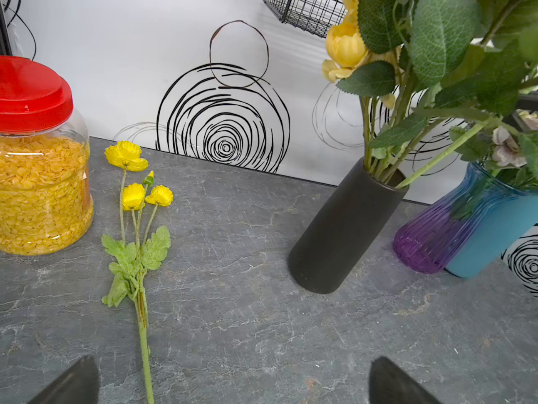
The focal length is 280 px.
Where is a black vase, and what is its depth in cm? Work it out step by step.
Location: (350, 220)
Endpoints: (321, 208), (370, 243)
Span in pixels = √((370 − 321)² + (243 − 208)²) = 60 px
Physical span ≈ 8.3 cm
Distance = focal length × physical span / span in pixels = 280 × 8.3 / 60 = 38.7 cm
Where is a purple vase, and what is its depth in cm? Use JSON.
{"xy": [433, 236], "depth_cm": 54.8}
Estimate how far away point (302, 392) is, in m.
0.36
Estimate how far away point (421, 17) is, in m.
0.19
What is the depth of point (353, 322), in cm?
45.3
